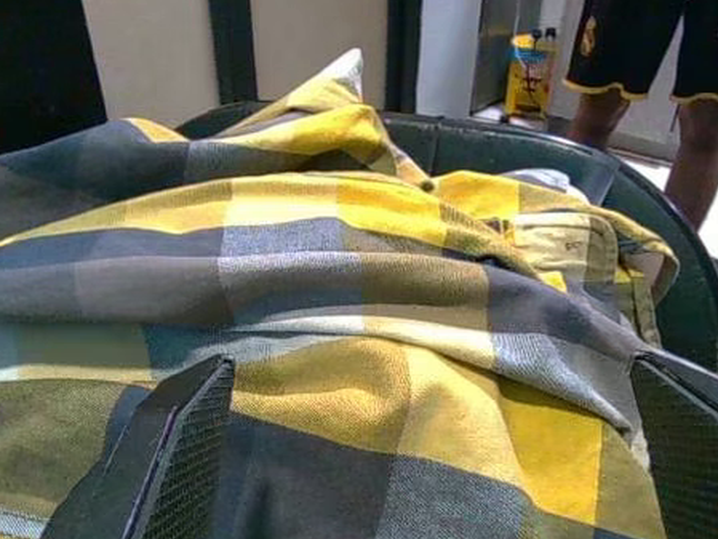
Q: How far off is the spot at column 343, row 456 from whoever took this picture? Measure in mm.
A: 152
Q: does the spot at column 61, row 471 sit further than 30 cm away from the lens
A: no
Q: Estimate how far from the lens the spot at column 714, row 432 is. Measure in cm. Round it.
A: 8
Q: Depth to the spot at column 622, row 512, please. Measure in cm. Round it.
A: 16
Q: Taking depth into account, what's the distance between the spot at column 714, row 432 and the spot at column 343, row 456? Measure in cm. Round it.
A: 9
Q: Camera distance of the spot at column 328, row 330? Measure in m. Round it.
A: 0.17
